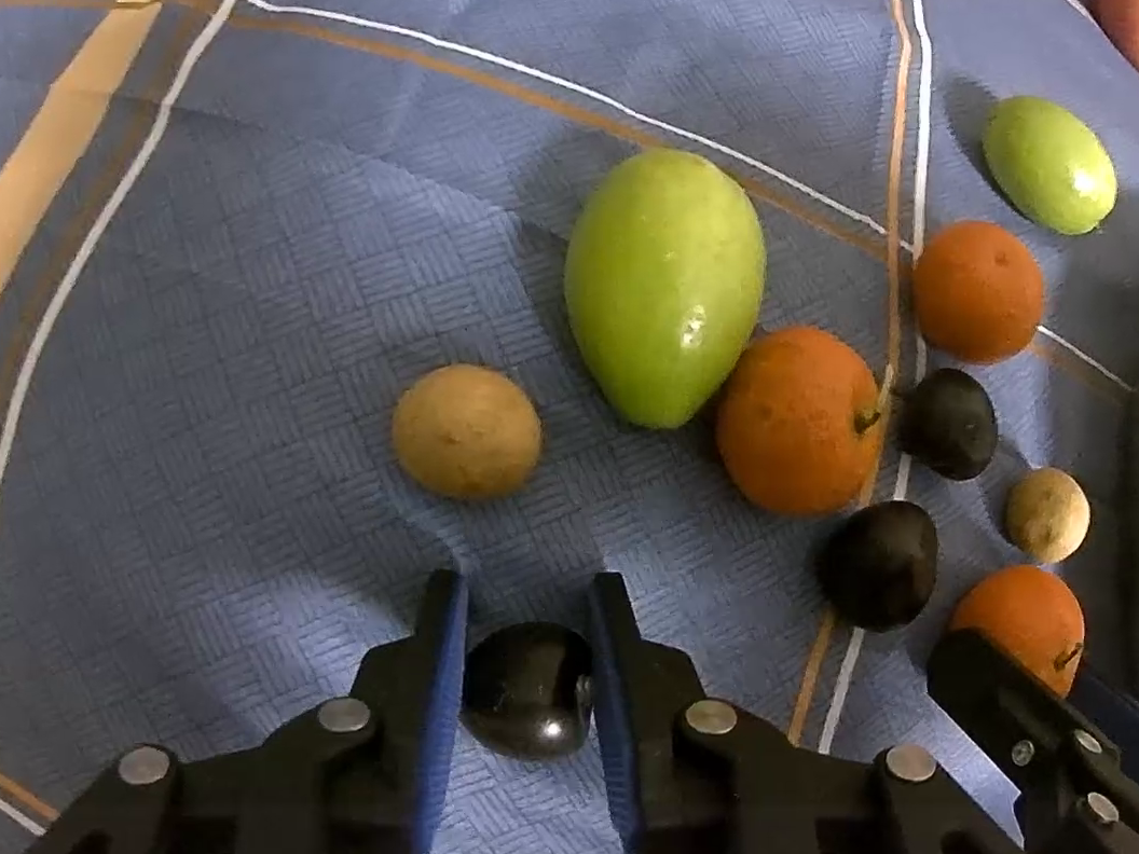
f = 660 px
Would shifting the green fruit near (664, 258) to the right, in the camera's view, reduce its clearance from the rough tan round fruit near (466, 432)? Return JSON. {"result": "no"}
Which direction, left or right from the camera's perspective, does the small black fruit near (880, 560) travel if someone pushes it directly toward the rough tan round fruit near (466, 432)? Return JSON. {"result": "left"}
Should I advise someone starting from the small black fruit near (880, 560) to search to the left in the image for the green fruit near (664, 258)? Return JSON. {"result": "yes"}
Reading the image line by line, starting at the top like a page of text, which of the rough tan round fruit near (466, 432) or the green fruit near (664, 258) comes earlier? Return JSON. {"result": "the green fruit"}
